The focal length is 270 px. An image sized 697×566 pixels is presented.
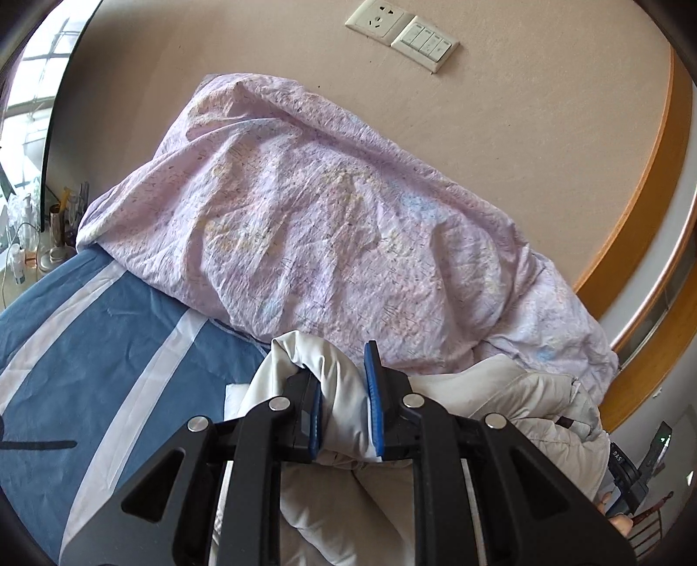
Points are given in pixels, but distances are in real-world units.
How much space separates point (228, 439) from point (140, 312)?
0.855ft

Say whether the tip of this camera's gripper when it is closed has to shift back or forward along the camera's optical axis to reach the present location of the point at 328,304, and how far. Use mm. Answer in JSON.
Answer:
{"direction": "forward", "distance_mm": 143}

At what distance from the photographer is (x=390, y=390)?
85mm

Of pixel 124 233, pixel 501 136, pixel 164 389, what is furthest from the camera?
pixel 501 136

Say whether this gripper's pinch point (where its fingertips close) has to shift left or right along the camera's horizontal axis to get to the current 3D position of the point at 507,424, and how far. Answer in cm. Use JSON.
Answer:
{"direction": "right", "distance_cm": 4.7}

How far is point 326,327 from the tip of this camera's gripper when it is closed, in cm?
14.9

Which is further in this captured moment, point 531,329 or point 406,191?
point 531,329

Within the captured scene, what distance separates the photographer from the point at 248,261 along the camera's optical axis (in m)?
0.256

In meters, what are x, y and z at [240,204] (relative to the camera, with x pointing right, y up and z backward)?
(-0.114, 0.083, -0.261)

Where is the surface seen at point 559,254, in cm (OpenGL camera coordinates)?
(43.4, 5.7, -42.0)

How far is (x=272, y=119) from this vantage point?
28.0cm

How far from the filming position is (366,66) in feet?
1.041

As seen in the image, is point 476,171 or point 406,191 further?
point 476,171

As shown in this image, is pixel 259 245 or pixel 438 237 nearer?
pixel 259 245

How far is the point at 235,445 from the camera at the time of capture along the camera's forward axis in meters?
0.062

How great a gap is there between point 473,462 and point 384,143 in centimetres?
31.7

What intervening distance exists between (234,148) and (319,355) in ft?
0.871

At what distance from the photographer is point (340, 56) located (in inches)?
12.29

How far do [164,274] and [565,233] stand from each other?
66.2cm

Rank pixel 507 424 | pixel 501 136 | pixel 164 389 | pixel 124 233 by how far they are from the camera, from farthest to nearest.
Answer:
pixel 501 136 → pixel 124 233 → pixel 164 389 → pixel 507 424

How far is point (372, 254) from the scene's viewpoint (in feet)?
0.956

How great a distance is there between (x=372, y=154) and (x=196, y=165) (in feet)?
0.694

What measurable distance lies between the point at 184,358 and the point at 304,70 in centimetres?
44.1

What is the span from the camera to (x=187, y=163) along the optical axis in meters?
0.249

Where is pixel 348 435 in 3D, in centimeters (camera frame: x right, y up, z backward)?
(0.0, -5.2, -8.1)

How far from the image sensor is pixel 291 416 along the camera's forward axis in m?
0.073

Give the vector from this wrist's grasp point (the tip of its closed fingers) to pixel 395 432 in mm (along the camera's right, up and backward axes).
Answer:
(14, -8, 63)
